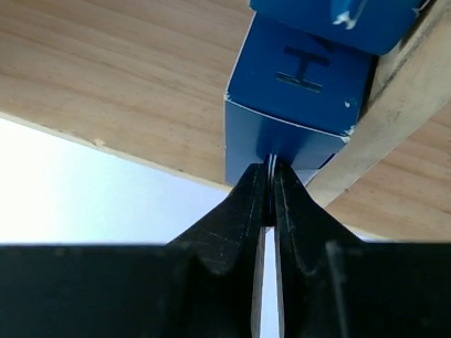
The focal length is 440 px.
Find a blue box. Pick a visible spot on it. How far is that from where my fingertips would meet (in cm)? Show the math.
Where the fingertips would meet: pixel (263, 168), depth ≈ 14.9 cm
Blue box: pixel (297, 87), depth ≈ 11.2 cm
Ahead = object depth - fingertip depth = 11.2 - 14.9 = -3.7 cm
Right of the fingertips ≈ 1.0 cm
Down from the fingertips ≈ -2.5 cm
Total distance = sqrt(ahead^2 + right^2 + down^2) = sqrt((-3.7)^2 + 1.0^2 + (-2.5)^2) = 4.6 cm
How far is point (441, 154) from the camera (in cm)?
25.1
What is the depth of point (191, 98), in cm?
24.5
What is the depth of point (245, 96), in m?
0.11
